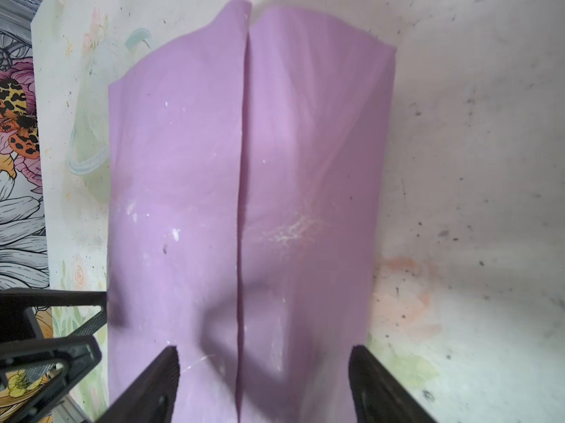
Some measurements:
The distance from the camera to the spot at pixel x=317, y=71 comes out to 88 millimetres.
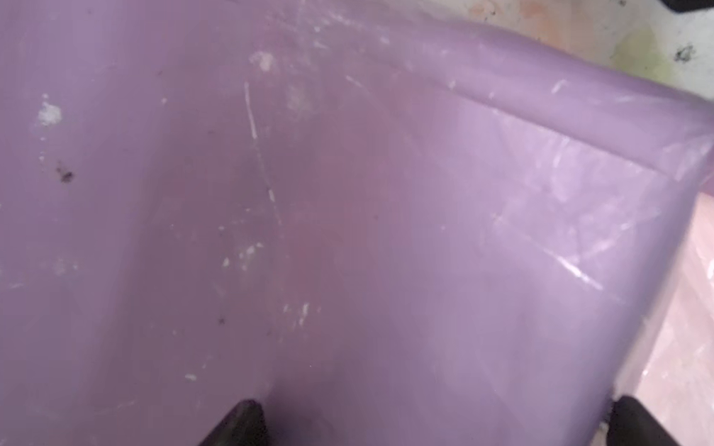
The distance from the camera to the spot at pixel x=183, y=427 comes out to 115 millimetres.
